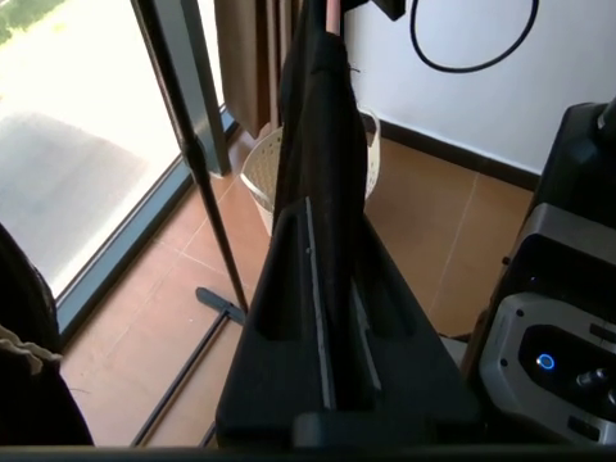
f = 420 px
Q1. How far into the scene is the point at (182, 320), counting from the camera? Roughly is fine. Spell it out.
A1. four feet

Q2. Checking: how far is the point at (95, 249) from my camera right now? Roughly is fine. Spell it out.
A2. four feet

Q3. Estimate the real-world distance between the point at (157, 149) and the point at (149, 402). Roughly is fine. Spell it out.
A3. three feet

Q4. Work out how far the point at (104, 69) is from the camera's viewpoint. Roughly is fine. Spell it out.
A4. four feet

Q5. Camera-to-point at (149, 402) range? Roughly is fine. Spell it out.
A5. four feet

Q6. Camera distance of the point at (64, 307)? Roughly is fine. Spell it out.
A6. four feet

